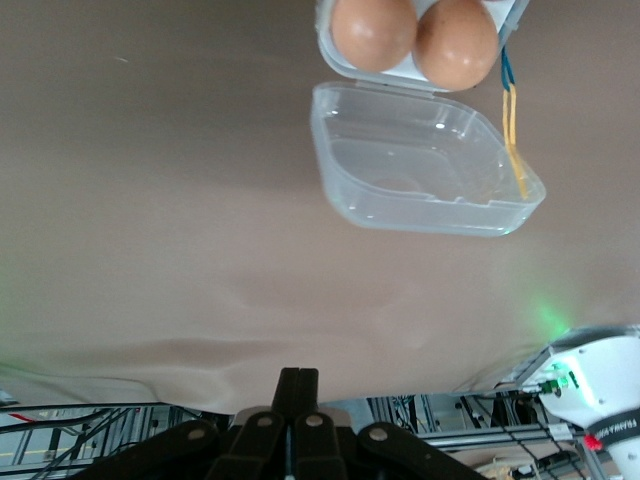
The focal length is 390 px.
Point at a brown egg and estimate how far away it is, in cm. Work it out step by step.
Position in the image: (372, 30)
Endpoints: (332, 36), (415, 36)
Size in the image = 415 - 332 = 83 px
Actual size ≈ 4.2 cm
Distance from the camera = focal length × actual size / size in the image = 390 × 4.2 / 83 = 19.7 cm
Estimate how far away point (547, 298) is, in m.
0.528
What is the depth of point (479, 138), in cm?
27.0
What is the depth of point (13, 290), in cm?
37.6
